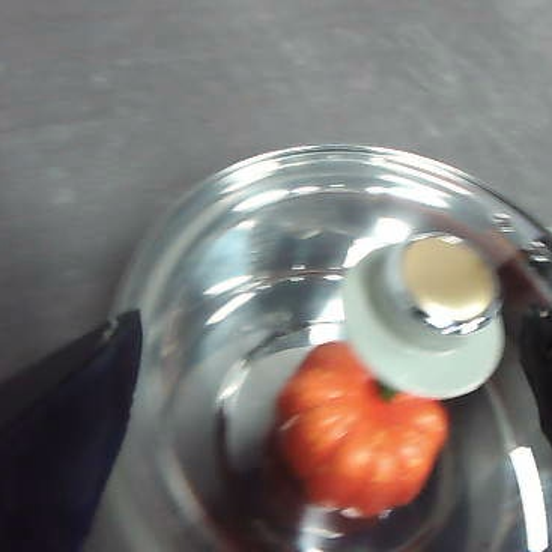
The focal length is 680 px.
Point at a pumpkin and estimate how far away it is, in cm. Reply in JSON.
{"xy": [354, 439], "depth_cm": 29.5}
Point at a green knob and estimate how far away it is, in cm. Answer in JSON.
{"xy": [429, 312], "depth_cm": 25.0}
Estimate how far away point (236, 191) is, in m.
0.340
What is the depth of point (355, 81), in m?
0.651
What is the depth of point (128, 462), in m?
0.079
